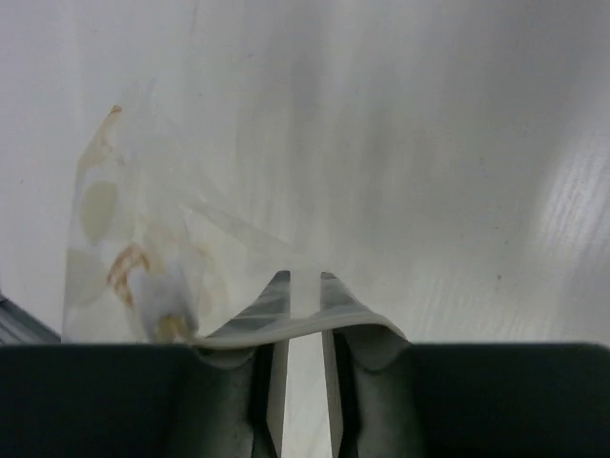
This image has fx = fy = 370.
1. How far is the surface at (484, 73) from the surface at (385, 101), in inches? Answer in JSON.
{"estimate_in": 1.7}
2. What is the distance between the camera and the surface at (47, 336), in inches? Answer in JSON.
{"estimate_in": 17.2}
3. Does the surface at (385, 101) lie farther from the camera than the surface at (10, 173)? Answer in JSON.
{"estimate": false}
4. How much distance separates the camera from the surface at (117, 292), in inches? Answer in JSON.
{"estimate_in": 13.1}
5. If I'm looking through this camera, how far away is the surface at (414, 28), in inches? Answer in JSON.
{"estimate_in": 6.3}
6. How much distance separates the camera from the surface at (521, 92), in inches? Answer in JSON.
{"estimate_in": 5.8}
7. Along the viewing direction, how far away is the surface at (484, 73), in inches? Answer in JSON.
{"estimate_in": 6.0}
